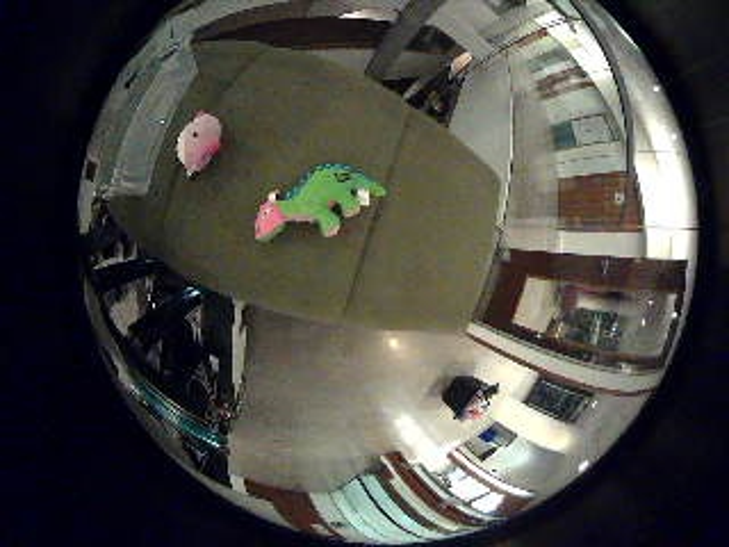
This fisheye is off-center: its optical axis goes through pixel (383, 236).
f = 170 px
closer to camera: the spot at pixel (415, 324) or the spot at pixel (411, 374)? The spot at pixel (415, 324)
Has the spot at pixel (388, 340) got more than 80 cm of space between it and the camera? Yes
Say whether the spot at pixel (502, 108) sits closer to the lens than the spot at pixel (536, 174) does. No
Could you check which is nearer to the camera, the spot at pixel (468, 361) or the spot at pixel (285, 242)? The spot at pixel (285, 242)
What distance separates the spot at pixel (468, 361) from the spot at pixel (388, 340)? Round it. 111 cm
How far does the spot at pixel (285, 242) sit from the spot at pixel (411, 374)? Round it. 140 cm
